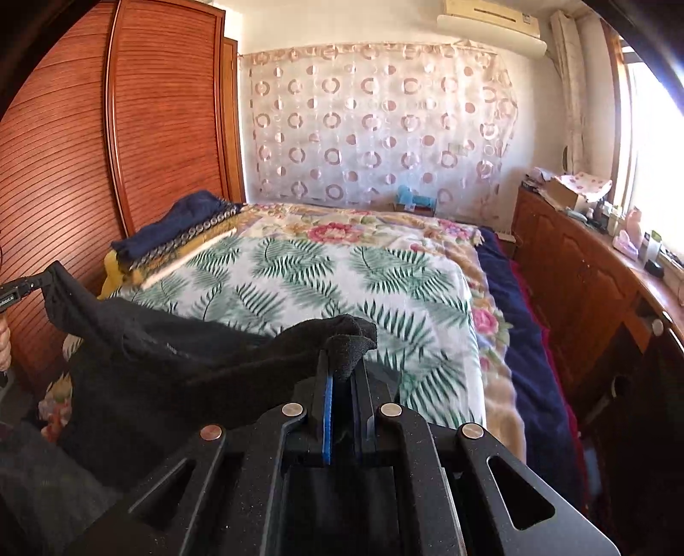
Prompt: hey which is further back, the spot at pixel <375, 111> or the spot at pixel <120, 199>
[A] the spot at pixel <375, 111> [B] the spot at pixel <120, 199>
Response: A

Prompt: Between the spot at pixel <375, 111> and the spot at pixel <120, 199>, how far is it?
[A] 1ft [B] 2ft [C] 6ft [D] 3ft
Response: C

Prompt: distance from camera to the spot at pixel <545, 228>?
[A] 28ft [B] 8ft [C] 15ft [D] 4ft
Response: D

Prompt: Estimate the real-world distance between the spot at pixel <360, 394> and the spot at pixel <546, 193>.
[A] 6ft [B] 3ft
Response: A

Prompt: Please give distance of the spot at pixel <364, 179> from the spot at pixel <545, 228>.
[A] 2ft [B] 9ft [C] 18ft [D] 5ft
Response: D

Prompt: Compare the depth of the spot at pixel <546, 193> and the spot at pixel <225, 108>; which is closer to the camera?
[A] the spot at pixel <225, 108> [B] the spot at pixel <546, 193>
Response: A

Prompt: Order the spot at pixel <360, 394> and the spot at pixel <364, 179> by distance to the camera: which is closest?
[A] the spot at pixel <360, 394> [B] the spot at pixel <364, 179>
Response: A

